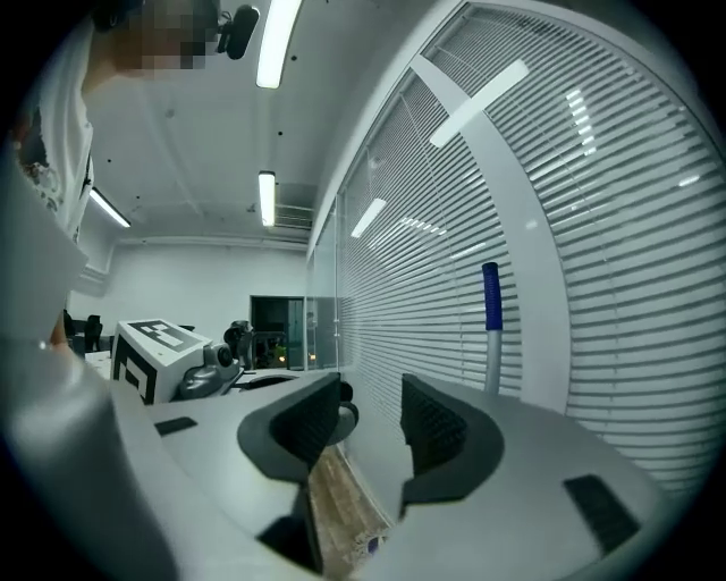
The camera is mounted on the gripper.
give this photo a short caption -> gripper's view of a room with blinds
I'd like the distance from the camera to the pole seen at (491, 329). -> 0.25 metres
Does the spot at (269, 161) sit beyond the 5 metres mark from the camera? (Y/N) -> N
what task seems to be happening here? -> it's not clear, since the gripper's jaws are open and nothing is held between them.
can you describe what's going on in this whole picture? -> it's a fisheye view from a gripper in a white room with long ceiling lights, with two dark textured jaws at the bottom. on the right there's a glass partition with blinds and a blue-topped handle in front of it. on the left there's a person in a light top with their face blurred out, and a white box with black and white square markers.
